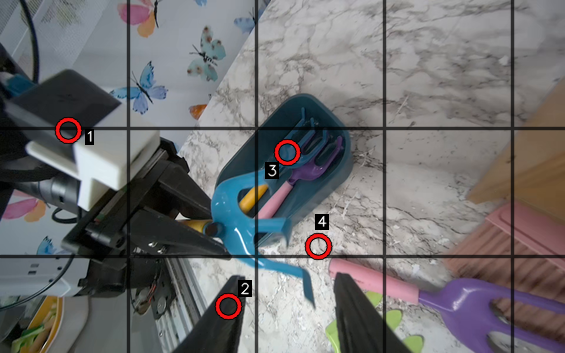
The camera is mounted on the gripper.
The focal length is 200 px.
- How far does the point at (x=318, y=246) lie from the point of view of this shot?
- 30.5 centimeters
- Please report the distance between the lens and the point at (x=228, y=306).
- 7.2 centimeters
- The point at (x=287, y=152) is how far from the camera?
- 34.8 centimeters
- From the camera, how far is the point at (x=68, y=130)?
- 7.6 centimeters
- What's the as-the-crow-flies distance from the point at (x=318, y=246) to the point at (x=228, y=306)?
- 25.1 centimeters
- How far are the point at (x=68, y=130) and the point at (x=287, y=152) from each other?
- 28.7 centimeters
